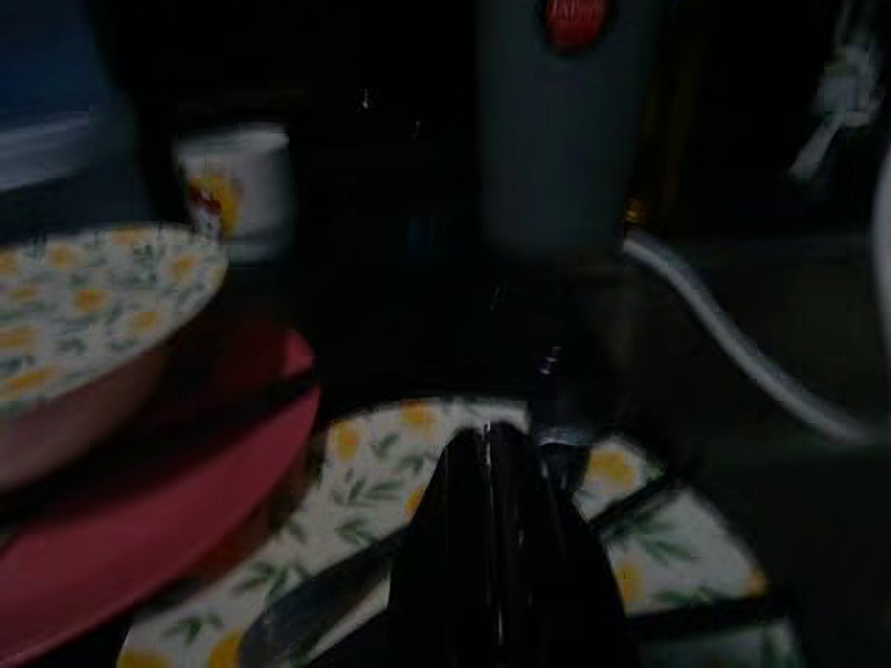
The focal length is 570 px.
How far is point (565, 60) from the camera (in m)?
0.334
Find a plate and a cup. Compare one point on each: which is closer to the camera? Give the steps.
Plate: pixel (91, 298), depth ≈ 25.2 cm
Cup: pixel (237, 173), depth ≈ 38.7 cm
Depths: 25.2 < 38.7
Closer: plate
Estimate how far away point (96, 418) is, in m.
0.213
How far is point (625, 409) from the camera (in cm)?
26.3
